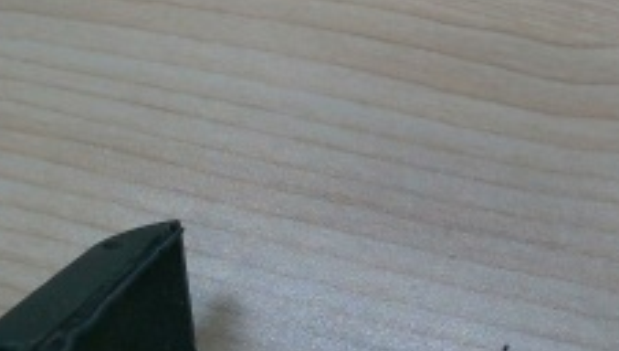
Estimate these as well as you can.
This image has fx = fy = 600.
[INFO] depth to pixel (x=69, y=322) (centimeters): 6.5
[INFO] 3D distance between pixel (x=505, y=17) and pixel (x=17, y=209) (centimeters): 10.5
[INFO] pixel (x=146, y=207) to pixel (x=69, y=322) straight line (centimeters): 5.3
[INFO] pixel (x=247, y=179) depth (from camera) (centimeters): 11.6
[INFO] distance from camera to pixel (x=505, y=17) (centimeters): 12.8
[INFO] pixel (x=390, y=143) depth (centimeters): 11.6
